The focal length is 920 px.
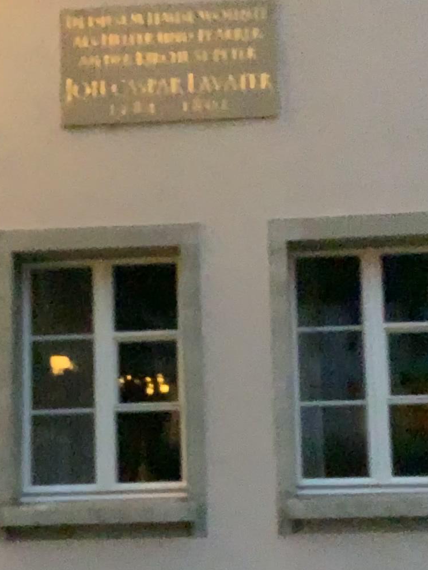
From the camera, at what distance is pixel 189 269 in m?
4.83

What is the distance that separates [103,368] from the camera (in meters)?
4.92

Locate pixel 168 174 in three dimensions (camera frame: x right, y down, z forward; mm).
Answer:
(-241, -577, 4928)

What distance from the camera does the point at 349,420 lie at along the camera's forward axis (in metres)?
4.80

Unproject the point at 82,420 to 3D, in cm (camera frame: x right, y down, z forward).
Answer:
(-70, 72, 487)

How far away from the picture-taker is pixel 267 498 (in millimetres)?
4541

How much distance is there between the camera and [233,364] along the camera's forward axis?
469 cm

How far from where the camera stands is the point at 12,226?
4.91 meters

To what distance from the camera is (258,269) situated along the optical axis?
4.80 metres

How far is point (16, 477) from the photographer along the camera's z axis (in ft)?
15.7

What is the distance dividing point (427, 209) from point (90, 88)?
1896 millimetres

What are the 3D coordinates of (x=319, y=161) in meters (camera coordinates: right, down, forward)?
(0.55, -0.64, 4.89)

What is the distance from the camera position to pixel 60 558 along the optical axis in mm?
4554
